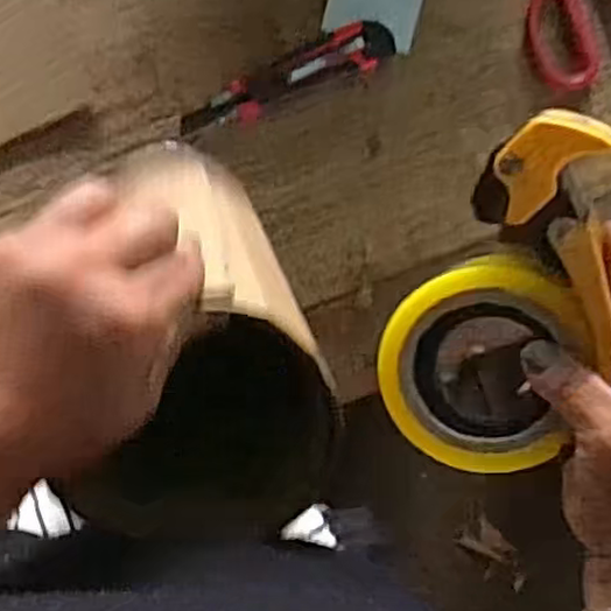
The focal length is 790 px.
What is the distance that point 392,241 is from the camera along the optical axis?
70.2cm

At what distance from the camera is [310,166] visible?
700 millimetres

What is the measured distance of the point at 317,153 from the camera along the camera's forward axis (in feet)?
2.301

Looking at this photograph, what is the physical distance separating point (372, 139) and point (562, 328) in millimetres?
352

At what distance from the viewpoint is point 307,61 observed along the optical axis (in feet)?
2.275

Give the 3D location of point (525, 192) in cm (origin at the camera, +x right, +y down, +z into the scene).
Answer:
(9.4, -4.7, 37.8)

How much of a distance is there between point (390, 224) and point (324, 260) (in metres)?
0.064

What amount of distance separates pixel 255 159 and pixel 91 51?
0.565ft

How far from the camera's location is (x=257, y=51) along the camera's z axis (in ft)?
2.323

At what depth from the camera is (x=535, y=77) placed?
2.335 ft

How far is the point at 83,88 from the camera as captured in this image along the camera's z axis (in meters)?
0.701

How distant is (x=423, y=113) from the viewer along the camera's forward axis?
0.711 metres

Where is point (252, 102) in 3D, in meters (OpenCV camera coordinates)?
(-0.050, -0.167, 0.691)

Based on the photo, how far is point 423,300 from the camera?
0.424 m

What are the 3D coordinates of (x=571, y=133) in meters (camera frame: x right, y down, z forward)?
(0.110, -0.070, 0.369)
